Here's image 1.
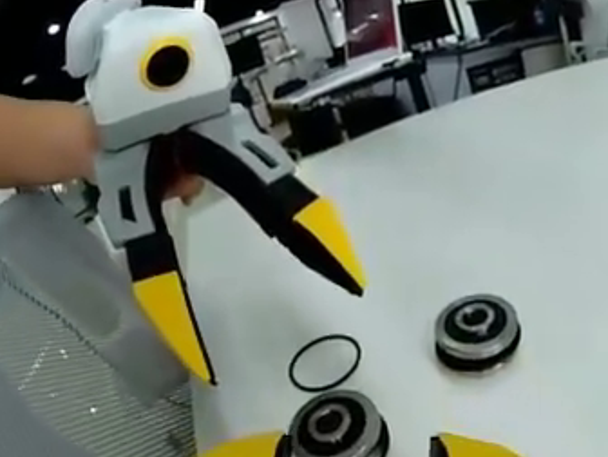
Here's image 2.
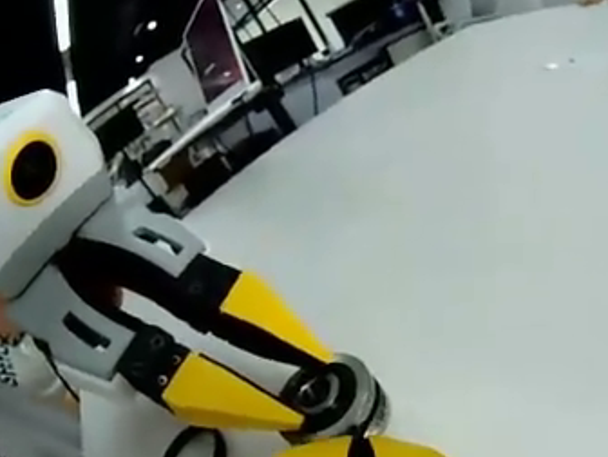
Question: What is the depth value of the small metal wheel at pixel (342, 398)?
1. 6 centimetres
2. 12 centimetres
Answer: 2

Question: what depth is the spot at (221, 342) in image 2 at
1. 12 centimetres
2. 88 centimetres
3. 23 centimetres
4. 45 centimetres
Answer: 3

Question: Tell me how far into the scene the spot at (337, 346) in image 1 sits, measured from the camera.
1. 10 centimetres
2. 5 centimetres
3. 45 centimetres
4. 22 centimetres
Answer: 4

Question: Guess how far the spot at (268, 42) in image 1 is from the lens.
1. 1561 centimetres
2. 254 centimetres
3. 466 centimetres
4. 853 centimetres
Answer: 3

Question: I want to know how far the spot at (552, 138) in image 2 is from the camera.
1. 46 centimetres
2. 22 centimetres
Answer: 2

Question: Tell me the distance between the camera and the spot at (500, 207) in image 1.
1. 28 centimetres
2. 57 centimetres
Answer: 1

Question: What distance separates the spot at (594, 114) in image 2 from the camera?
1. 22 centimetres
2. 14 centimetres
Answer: 1

